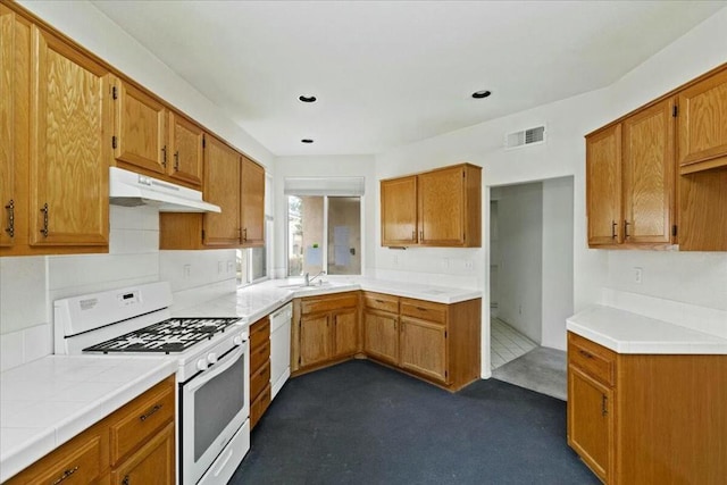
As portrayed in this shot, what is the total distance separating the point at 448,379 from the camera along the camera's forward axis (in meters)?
3.25

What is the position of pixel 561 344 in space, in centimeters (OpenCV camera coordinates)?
(254, 131, 438)

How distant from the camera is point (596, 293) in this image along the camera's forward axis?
9.30 feet

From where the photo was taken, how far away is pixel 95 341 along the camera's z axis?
5.89 feet

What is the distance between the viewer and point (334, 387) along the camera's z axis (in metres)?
3.35

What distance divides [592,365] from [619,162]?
1324 millimetres

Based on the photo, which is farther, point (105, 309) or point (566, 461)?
point (566, 461)

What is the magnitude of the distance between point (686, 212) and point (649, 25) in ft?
3.67

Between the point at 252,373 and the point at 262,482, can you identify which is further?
the point at 252,373

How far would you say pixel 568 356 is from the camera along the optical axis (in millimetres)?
2391

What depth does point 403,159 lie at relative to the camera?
4.43 meters

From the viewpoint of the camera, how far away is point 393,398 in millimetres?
3154

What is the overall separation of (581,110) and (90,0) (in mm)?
3505

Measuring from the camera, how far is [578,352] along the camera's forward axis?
7.34 ft

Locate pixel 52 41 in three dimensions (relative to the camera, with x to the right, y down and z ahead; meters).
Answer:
(-1.21, -0.79, 1.33)

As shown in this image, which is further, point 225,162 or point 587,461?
point 225,162

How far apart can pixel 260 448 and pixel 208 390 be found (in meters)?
0.86

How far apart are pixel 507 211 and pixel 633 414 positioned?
3947 mm

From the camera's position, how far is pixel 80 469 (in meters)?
1.11

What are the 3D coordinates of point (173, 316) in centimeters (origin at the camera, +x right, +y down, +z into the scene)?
(-137, 53, 246)

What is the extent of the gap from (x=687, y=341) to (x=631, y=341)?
11.7 inches

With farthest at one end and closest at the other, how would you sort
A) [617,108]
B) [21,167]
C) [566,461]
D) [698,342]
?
[617,108] → [566,461] → [698,342] → [21,167]

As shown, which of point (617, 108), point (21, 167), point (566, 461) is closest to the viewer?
point (21, 167)
